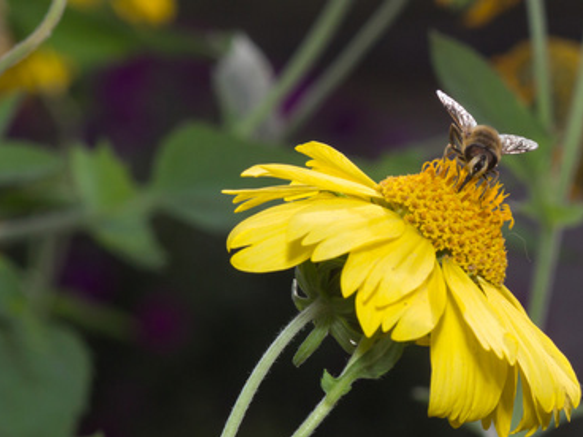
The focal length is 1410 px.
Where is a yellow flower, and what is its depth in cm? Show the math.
Position in the image: (417, 276)
Edge pixels: (259, 165), (575, 406)
Span in pixels = √((575 − 259)² + (406 − 165)²) = 397 px
Physical span ≈ 4.8 cm
Distance = focal length × physical span ÷ span in pixels = 1410 × 4.8 ÷ 397 = 17.0 cm
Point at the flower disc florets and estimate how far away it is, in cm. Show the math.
Position in the image: (455, 216)
Edge pixels: (393, 176), (506, 260)
Span in pixels = √((506 − 393)² + (260 − 176)²) = 141 px
Physical span ≈ 1.8 cm
Distance = focal length × physical span ÷ span in pixels = 1410 × 1.8 ÷ 141 = 18.0 cm
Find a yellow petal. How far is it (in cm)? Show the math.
Position in the image: (312, 179)
Edge pixels: (247, 168), (381, 195)
Span in pixels = √((381 − 247)² + (195 − 168)²) = 137 px
Physical span ≈ 1.7 cm
Distance = focal length × physical span ÷ span in pixels = 1410 × 1.7 ÷ 137 = 17.5 cm
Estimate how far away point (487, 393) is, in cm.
16.5
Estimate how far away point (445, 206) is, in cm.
18.6
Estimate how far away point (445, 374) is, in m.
0.161
